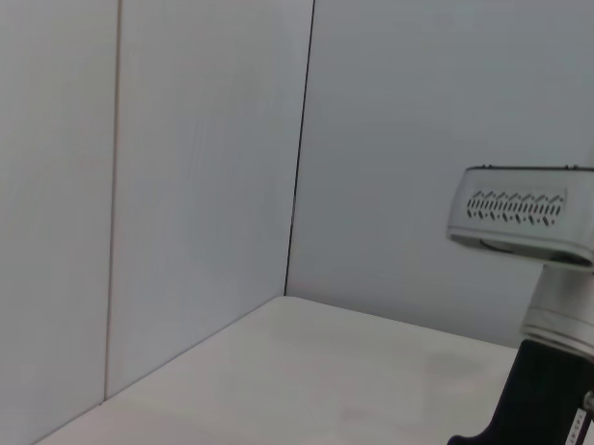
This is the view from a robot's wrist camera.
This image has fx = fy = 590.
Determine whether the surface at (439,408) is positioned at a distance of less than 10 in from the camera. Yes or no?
no
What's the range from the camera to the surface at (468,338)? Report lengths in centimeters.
Its depth is about 74.9 cm.
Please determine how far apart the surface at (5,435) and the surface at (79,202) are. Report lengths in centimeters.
roughly 17.6 cm
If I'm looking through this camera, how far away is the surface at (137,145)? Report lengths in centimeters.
About 50.1 cm.
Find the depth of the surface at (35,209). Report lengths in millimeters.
Roughly 416 mm.
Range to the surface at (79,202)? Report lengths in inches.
17.8 in.
